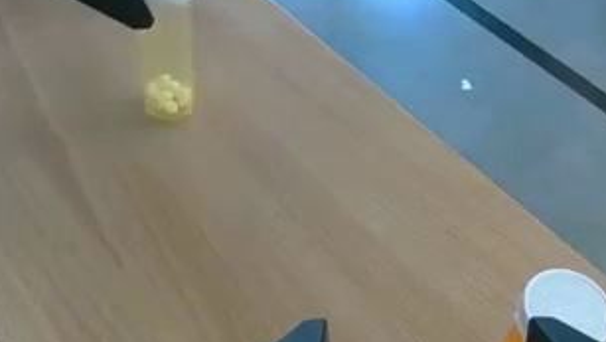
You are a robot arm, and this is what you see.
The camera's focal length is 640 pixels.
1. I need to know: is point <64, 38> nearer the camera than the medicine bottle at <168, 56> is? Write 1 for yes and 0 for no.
0
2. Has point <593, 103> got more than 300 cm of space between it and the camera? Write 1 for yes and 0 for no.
0
